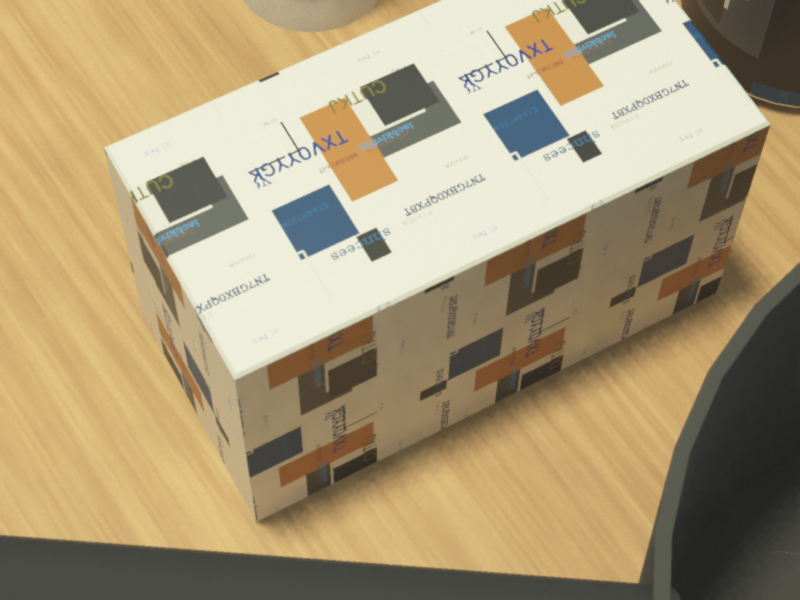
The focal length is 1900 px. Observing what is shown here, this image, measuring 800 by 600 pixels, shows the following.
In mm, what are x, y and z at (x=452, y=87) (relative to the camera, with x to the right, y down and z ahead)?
(12, -48, 432)

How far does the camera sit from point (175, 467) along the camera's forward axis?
0.473m

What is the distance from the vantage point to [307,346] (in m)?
0.401

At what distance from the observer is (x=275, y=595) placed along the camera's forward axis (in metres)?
0.324

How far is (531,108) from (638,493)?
0.105 meters

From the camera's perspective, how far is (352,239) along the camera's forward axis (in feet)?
1.353

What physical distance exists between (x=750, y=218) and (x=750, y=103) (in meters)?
0.084

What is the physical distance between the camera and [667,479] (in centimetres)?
34.8

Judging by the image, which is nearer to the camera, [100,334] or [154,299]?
[154,299]

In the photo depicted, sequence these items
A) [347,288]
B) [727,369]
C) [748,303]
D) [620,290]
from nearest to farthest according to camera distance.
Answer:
1. [727,369]
2. [347,288]
3. [620,290]
4. [748,303]

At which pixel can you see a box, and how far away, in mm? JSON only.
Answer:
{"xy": [430, 223], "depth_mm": 414}

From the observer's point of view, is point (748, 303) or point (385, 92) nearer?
point (385, 92)

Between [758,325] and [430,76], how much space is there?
108 mm

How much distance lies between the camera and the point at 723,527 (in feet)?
1.518

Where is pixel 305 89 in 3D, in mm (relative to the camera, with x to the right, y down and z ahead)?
(-21, -48, 431)

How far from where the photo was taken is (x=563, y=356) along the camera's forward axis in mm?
480

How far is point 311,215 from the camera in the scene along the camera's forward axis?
1.362 ft

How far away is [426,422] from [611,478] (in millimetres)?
48
